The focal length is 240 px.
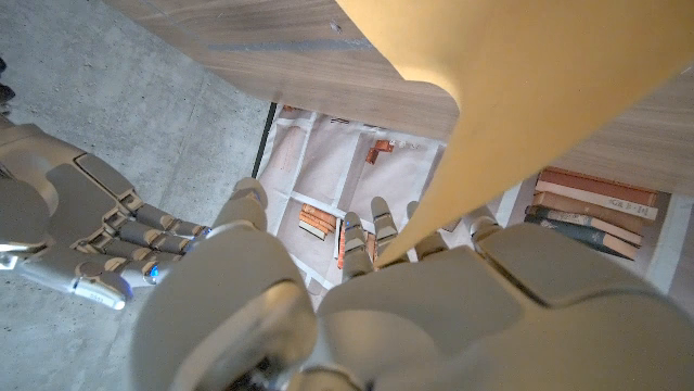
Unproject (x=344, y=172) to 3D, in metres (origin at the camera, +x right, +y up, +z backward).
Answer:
(-0.009, 0.079, -0.591)

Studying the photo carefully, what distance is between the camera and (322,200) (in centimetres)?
61.8

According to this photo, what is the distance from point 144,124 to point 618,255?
109.2 cm

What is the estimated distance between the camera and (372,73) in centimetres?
33.0

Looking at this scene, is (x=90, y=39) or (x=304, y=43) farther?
(x=90, y=39)

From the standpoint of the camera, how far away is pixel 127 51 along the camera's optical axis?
65.6 cm

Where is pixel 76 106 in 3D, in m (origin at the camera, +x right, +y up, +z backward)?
(-0.685, 0.232, -0.606)

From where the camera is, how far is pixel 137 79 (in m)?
0.688

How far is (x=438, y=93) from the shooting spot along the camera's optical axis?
307 mm

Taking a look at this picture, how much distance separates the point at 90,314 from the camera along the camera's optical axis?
0.658 meters

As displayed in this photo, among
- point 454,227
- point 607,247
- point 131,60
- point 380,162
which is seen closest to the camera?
point 607,247

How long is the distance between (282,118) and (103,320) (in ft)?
2.456

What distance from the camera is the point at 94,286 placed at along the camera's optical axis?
188mm

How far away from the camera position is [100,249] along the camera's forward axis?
0.213 meters

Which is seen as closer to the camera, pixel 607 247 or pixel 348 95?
pixel 607 247

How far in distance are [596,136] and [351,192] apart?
0.405m

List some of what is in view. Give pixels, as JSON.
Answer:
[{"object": "felt", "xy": [521, 98]}]

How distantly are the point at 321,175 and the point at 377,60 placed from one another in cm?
36.7
